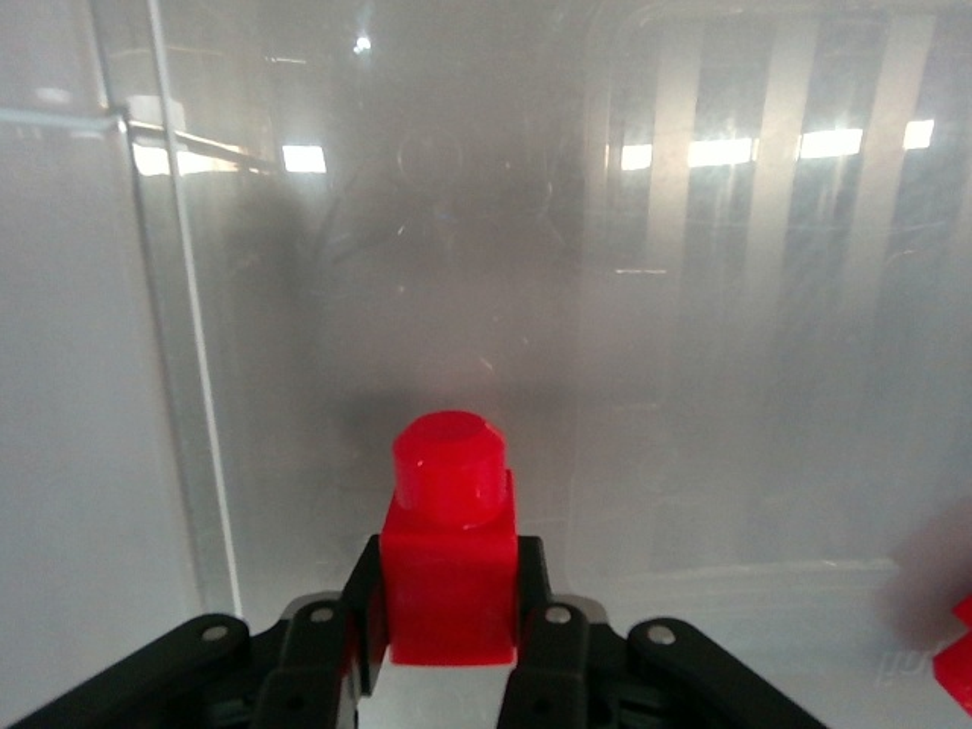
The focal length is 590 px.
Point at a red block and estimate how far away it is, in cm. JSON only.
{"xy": [450, 524], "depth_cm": 13.5}
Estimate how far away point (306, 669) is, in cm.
9.3
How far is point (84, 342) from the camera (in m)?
0.164
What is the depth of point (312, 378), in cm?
16.8
